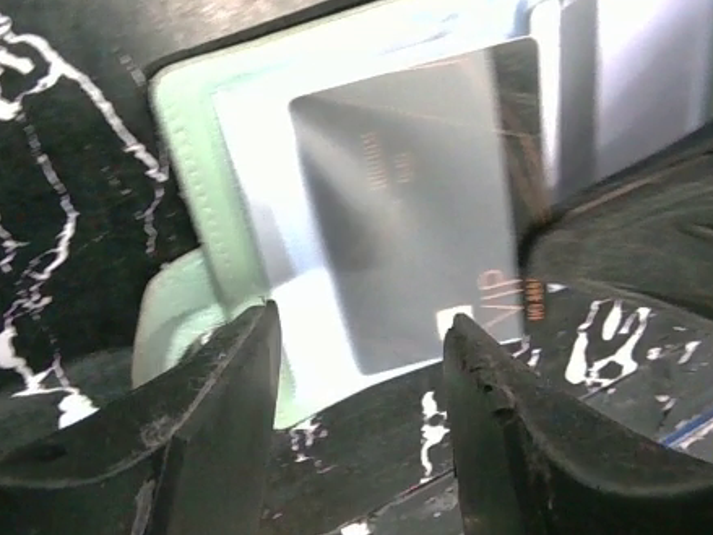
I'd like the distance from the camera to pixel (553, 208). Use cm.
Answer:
17.4 cm.
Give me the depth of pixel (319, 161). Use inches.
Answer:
5.8 in.
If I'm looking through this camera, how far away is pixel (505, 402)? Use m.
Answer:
0.093 m.
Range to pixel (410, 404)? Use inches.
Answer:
8.7 in.
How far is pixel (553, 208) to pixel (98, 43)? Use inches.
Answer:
4.4 in.
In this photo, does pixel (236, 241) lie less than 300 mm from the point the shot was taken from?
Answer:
Yes.
